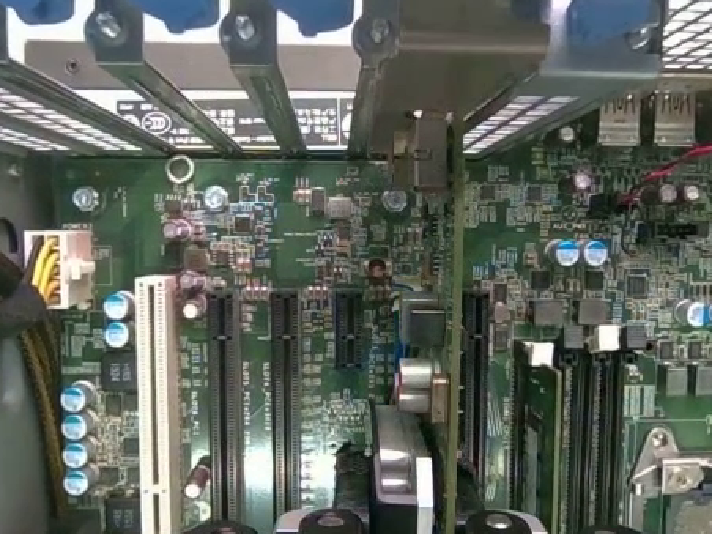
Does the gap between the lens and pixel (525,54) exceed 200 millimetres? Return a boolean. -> False
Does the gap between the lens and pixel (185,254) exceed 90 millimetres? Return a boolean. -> True
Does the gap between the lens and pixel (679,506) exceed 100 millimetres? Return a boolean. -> True
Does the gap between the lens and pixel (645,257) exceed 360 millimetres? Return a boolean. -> False
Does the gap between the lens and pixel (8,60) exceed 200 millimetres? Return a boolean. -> False
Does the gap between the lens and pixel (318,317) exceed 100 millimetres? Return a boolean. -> True
